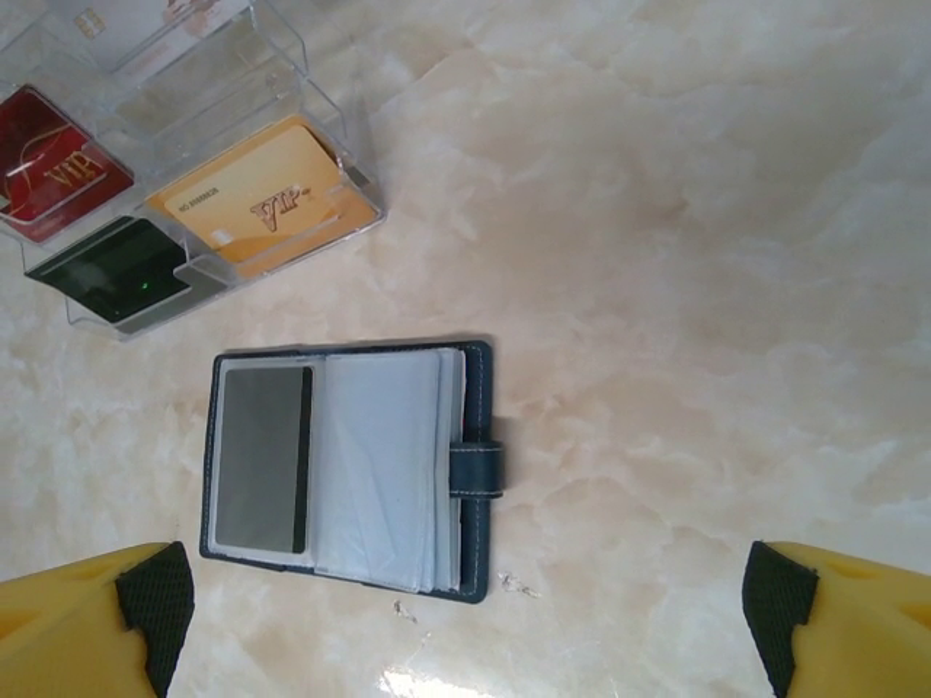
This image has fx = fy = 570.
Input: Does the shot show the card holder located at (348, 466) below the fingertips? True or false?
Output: false
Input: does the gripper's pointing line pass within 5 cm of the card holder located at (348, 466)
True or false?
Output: false
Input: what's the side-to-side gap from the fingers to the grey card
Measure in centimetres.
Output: left by 9.5 cm
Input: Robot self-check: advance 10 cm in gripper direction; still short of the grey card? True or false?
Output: true
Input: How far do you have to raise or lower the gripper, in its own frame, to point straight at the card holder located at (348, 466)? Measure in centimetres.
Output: down by 7.8 cm
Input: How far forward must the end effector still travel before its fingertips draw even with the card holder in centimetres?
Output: 13.3 cm
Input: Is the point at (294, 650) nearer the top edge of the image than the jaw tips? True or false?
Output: false
